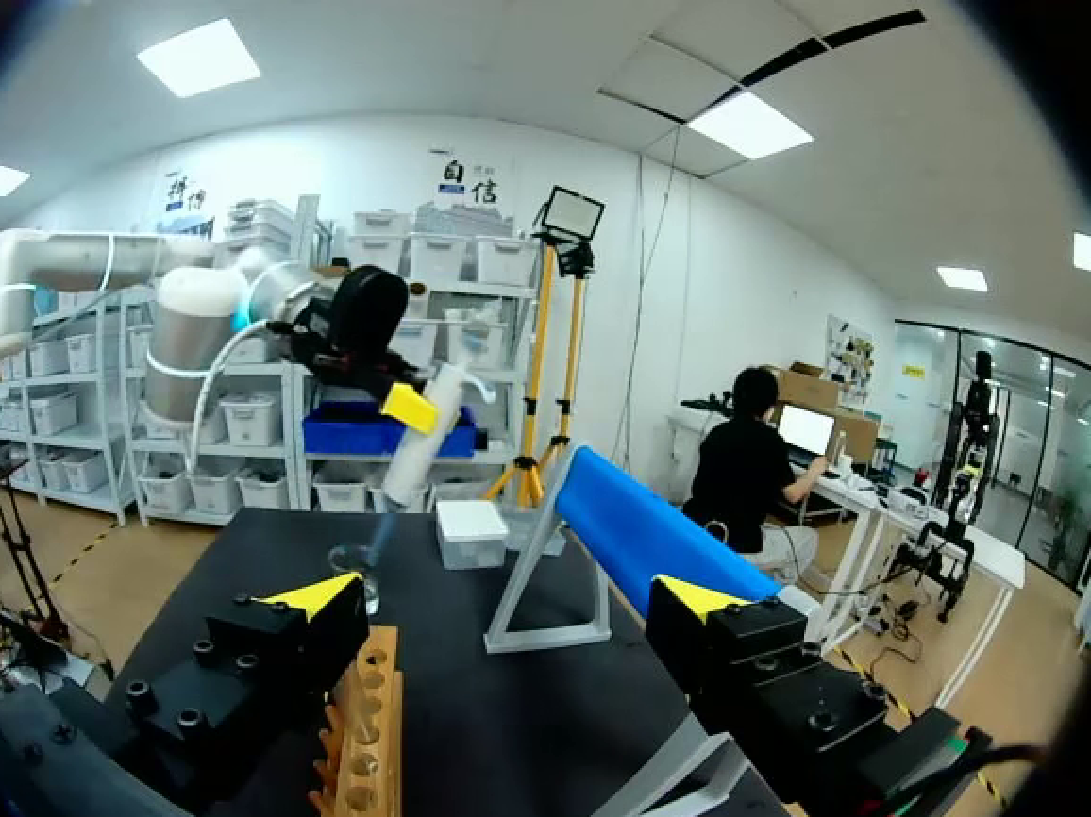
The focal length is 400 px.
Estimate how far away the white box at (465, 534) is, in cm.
62.9
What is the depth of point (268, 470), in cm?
204.8
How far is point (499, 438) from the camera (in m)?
2.435
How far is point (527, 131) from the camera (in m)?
2.049
